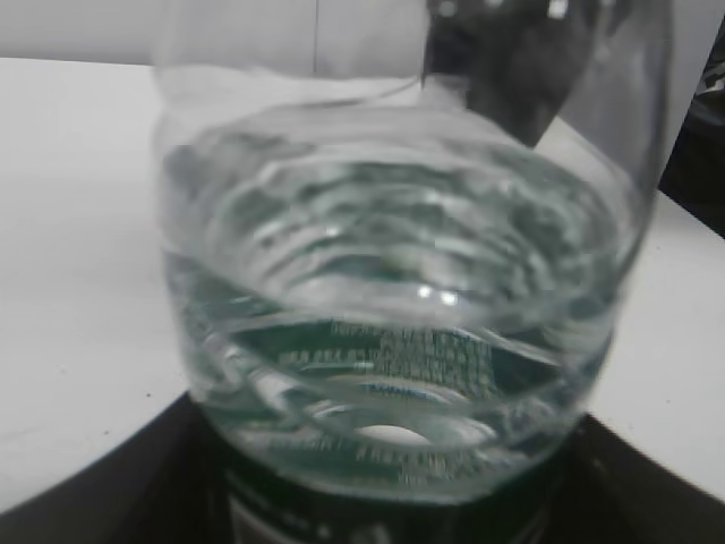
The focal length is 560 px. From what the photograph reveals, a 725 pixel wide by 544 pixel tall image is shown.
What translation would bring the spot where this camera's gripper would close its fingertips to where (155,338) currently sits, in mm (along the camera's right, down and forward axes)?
(-75, -2, 77)

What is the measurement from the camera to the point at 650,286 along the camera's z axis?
280 mm

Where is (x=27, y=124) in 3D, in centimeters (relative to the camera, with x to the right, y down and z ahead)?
(-20.1, -7.8, 33.8)

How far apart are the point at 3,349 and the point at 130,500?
0.140 m

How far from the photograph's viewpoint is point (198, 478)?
0.090 metres

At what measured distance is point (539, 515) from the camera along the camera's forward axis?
9.4cm

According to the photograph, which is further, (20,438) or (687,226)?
(687,226)

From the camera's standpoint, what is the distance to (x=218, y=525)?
0.100 meters

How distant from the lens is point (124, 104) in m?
0.380

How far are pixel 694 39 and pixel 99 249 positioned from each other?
52.1cm

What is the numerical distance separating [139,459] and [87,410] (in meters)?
0.098

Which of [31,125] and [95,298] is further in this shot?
[31,125]

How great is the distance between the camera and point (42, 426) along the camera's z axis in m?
0.157

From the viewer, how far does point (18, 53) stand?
1.511ft

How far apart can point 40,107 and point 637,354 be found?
1.223 feet

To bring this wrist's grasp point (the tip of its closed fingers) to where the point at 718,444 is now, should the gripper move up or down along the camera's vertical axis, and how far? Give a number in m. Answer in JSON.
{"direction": "down", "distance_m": 0.033}

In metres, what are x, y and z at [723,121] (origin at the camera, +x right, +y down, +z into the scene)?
(0.341, -0.124, 0.532)

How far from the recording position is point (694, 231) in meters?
0.338

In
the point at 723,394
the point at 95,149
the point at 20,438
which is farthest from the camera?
the point at 95,149

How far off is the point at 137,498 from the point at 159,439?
16 millimetres

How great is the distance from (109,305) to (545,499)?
170mm

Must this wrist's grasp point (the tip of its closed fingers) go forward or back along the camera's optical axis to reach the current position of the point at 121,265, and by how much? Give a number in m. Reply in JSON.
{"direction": "forward", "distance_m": 0.109}

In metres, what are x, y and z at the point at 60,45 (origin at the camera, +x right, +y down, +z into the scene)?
(-0.247, -0.169, 0.459)

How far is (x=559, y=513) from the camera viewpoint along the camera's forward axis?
3.40 inches

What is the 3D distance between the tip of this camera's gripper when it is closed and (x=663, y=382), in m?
0.149

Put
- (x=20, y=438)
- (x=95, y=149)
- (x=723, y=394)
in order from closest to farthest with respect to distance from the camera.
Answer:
(x=20, y=438)
(x=723, y=394)
(x=95, y=149)
